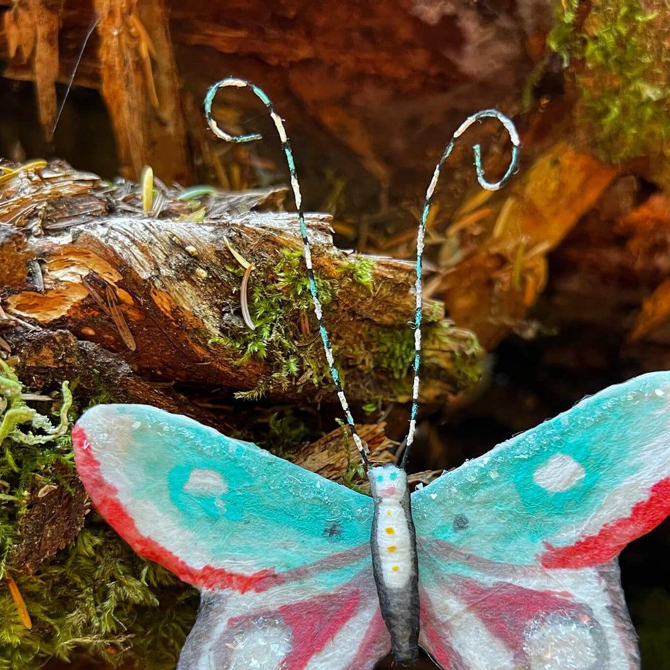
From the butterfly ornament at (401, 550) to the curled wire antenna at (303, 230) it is 6 cm.
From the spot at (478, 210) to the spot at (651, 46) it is 5 cm.
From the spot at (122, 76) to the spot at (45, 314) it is 7 cm.
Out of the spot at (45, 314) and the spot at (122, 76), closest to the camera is the spot at (45, 314).
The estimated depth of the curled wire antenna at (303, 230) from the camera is 16 cm.
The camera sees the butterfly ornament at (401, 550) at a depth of 15 cm.
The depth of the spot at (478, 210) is 21 cm.
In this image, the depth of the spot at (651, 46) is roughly 18 cm.
